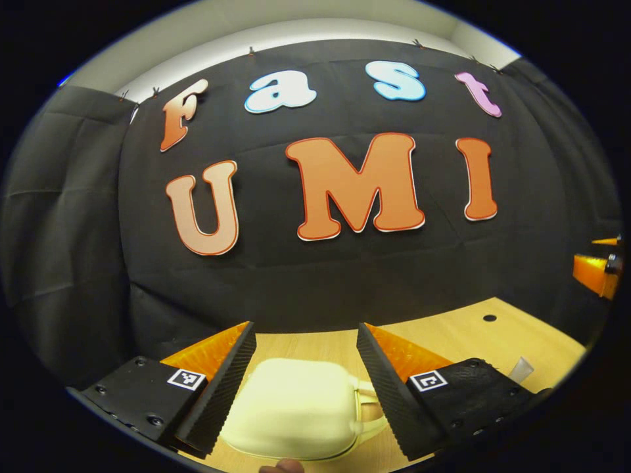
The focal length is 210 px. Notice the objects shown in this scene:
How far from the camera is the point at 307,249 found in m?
0.625

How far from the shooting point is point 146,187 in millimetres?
648

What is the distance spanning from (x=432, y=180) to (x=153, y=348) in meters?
1.348

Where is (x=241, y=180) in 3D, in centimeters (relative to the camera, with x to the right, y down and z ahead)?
(-22.9, -19.8, 60.5)

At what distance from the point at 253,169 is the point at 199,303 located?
2.029ft

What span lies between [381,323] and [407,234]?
0.357 meters

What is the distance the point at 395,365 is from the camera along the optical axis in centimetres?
8.4

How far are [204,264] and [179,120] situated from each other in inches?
26.15

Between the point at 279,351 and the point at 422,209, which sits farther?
the point at 279,351

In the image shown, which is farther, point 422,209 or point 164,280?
point 164,280

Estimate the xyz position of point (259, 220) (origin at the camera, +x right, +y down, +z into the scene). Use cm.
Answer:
(-16.9, -5.6, 62.3)

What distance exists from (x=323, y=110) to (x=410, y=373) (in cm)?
68.6

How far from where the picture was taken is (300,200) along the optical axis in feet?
1.954

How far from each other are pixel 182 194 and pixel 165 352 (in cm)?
80.4

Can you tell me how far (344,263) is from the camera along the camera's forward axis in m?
0.620

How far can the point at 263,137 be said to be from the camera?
0.567 m

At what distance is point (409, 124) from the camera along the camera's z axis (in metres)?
0.506

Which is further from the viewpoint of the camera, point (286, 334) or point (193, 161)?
point (286, 334)

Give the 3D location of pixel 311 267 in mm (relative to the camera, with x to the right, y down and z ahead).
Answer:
(-11, 106, 635)

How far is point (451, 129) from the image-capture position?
471mm

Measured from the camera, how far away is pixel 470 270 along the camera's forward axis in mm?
531
